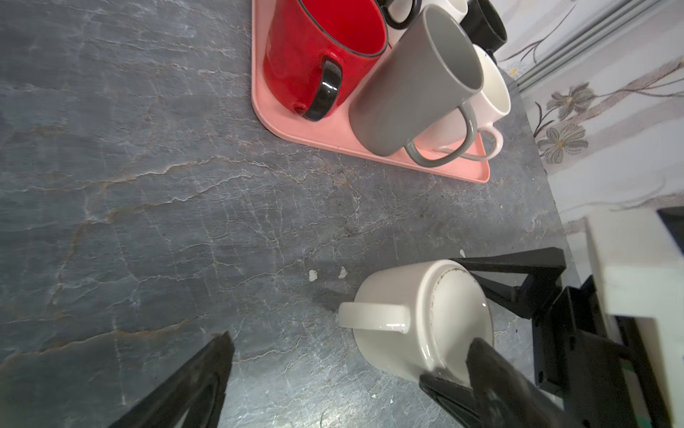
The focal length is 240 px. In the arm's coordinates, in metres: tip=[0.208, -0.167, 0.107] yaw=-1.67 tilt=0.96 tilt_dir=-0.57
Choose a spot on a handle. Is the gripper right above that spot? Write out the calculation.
Handle: pixel (357, 315)
Where the gripper would land: (271, 330)
Offset right in the image: about 0.040 m
Offset up in the image: about 0.010 m
Image right, in the arm's axes = (cos(yaw), sin(yaw)) = (cos(-1.67), sin(-1.67)) = (-0.099, -0.995)
Image up, in the arm's axes = (-sin(yaw), cos(yaw)) = (0.995, -0.099)
Move = offset right * image right + offset up * image up = 0.040 * (-0.099, -0.995) + 0.010 * (0.995, -0.099) = (0.006, -0.041) m
Target = tip + move = (0.208, -0.167) + (0.006, -0.041) = (0.214, -0.208) m
Distance to move = sqrt(0.006^2 + (-0.041)^2) = 0.041 m
Lined up (within 0.02 m)? 0.041 >= 0.02, so no
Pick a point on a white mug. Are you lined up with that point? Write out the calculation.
White mug: pixel (416, 315)
Where the gripper would land: (271, 330)
Offset right in the image: about 0.067 m
Offset up in the image: about 0.010 m
Image right, in the arm's axes = (cos(yaw), sin(yaw)) = (cos(-1.67), sin(-1.67)) = (-0.099, -0.995)
Image up, in the arm's axes = (-sin(yaw), cos(yaw)) = (0.995, -0.099)
Move = offset right * image right + offset up * image up = 0.067 * (-0.099, -0.995) + 0.010 * (0.995, -0.099) = (0.003, -0.068) m
Target = tip + move = (0.208, -0.167) + (0.003, -0.068) = (0.211, -0.235) m
Distance to move = sqrt(0.003^2 + (-0.068)^2) = 0.068 m
Lined up (within 0.02 m)? 0.068 >= 0.02, so no
